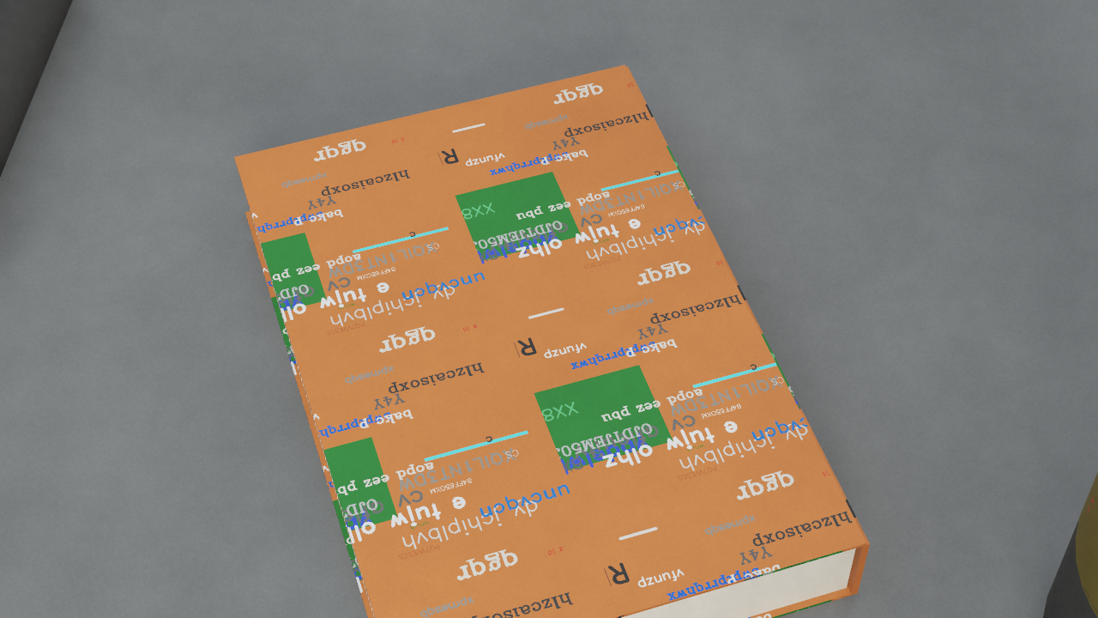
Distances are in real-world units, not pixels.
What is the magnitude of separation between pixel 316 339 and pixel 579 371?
0.074 m

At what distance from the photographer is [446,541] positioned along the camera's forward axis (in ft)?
1.571

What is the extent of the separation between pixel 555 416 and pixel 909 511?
4.03 inches

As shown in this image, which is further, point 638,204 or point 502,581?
point 638,204

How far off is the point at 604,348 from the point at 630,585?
76 mm

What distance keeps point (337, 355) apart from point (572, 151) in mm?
101

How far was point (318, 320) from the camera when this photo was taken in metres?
0.524

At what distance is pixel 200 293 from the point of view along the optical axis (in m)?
0.564

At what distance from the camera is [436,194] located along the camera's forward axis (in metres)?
0.553

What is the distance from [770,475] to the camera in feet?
1.610

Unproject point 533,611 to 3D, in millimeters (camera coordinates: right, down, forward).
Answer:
(-4, 76, 466)

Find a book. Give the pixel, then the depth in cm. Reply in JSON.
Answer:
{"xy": [540, 370], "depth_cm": 51.3}

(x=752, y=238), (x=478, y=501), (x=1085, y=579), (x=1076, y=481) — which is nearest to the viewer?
(x=1085, y=579)

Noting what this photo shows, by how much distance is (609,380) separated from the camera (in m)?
0.510

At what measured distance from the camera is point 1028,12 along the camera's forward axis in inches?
25.18

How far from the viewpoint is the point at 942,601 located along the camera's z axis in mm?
497

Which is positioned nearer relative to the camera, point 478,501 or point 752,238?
point 478,501

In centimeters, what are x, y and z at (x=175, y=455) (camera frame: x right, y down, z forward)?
(-10.6, 4.1, 52.7)
